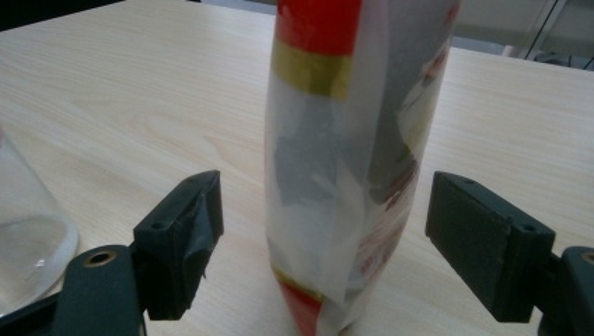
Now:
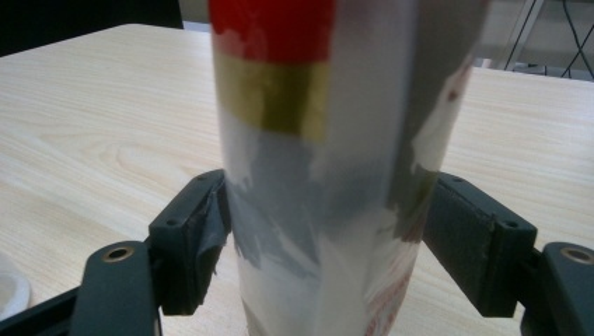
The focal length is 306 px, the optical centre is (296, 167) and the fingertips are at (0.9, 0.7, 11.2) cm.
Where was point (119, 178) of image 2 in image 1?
[148, 143]
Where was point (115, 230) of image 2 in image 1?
[146, 188]
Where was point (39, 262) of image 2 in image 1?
[83, 211]
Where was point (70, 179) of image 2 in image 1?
[104, 142]
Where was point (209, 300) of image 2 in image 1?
[229, 251]
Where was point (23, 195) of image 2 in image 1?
[63, 153]
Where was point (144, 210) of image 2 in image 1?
[171, 173]
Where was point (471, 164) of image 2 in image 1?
[474, 147]
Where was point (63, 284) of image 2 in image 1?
[106, 231]
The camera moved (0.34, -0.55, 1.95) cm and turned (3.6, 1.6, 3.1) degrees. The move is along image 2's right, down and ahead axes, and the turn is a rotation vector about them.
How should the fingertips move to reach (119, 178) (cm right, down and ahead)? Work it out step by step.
In image 1: (148, 143)
Lens distortion: small
Corrected for the turn = (148, 143) rotated by (-3.6, -1.6, -3.1) degrees = (137, 170)
Parallax in x = 137 - 119 = 18 px
Pixels from centre = 137 - 296 = -159 px
Depth = (focal length × move right - pixels from centre × move ahead) / parallax = (306 × 0.34 - (-159) × 1.95) / 18 = (104.04 - (-310.05)) / 18 = 414.09 / 18 = 23.0 cm
Right of the camera = (x - centre x) × depth / focal length = (119 - 296) × 23.0 / 306 = -13.3 cm
Down from the camera = (y - centre y) × depth / focal length = (178 - 167) × 23.0 / 306 = 0.8 cm
Offset = (right, down, depth) - fingertips = (-13.3, 0.8, 23.0) - (0.9, 0.7, 11.2) = (-14.2, 0.1, 11.8) cm
Would the fingertips close on that exact spot? no
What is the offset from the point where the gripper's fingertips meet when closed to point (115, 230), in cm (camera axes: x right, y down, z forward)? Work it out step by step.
In image 1: (146, 188)
Lens distortion: small
Corrected for the turn = (146, 188) rotated by (-3.6, -1.6, -3.1) degrees = (136, 216)
Parallax in x = 136 - 115 = 21 px
Pixels from centre = 136 - 296 = -160 px
Depth = (focal length × move right - pixels from centre × move ahead) / parallax = (306 × 0.34 - (-160) × 1.95) / 21 = (104.04 - (-312)) / 21 = 416.04 / 21 = 19.8 cm
Right of the camera = (x - centre x) × depth / focal length = (115 - 296) × 19.8 / 306 = -11.7 cm
Down from the camera = (y - centre y) × depth / focal length = (230 - 167) × 19.8 / 306 = 4.1 cm
Offset = (right, down, depth) - fingertips = (-11.7, 4.1, 19.8) - (0.9, 0.7, 11.2) = (-12.6, 3.4, 8.6) cm
Would the fingertips close on that exact spot? no
